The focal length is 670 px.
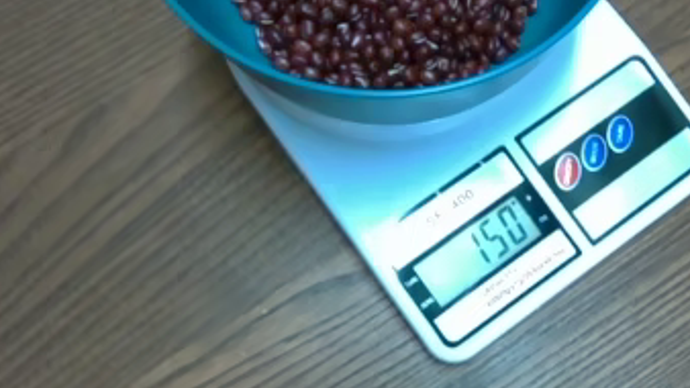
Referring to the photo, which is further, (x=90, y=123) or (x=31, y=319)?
(x=90, y=123)

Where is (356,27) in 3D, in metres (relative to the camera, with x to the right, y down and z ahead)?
(0.005, -0.062, 0.257)

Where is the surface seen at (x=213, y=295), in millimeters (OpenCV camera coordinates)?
(-55, 44, 290)

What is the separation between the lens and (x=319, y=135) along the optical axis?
0.281m

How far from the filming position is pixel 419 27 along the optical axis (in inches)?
10.08

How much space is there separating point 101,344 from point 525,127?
20.0 cm

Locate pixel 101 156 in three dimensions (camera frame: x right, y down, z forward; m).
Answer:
(-0.107, -0.016, 0.316)

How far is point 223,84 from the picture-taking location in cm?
32.0

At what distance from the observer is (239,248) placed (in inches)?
11.63

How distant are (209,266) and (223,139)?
58 millimetres

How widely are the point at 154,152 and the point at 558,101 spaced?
179 mm

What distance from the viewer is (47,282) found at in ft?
0.987

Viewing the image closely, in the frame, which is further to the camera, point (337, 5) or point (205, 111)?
point (205, 111)

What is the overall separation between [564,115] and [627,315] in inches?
3.52

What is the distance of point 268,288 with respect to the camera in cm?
28.8

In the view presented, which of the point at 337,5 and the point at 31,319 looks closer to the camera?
the point at 337,5

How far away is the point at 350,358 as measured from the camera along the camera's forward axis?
0.902 feet

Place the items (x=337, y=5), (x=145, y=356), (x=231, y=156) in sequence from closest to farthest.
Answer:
1. (x=337, y=5)
2. (x=145, y=356)
3. (x=231, y=156)

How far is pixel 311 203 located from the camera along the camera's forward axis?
29.8 centimetres

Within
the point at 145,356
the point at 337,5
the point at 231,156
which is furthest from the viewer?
the point at 231,156

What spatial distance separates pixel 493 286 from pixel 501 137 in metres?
0.062

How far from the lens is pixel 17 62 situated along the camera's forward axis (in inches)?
13.19

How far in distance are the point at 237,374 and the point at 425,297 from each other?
85 millimetres
